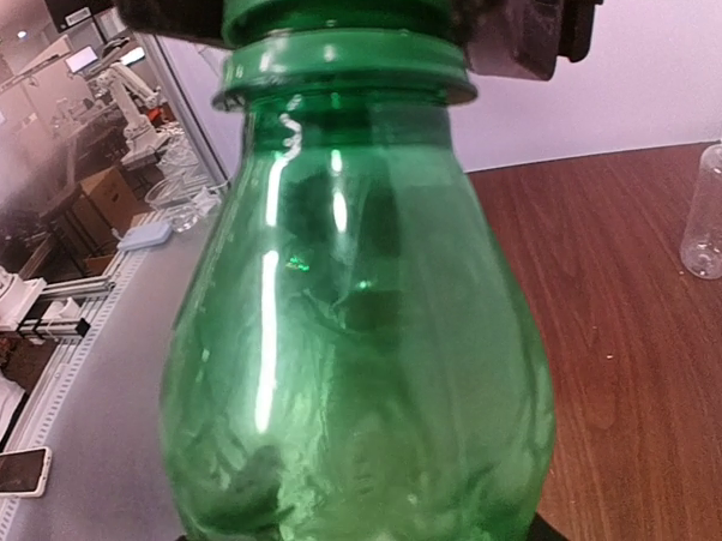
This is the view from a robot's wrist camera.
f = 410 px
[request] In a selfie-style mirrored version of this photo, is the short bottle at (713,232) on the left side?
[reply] yes
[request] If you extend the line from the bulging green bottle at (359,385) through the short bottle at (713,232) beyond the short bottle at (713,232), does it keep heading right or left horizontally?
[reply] right
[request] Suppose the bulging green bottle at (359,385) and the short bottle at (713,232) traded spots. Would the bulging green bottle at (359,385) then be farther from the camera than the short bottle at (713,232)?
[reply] yes
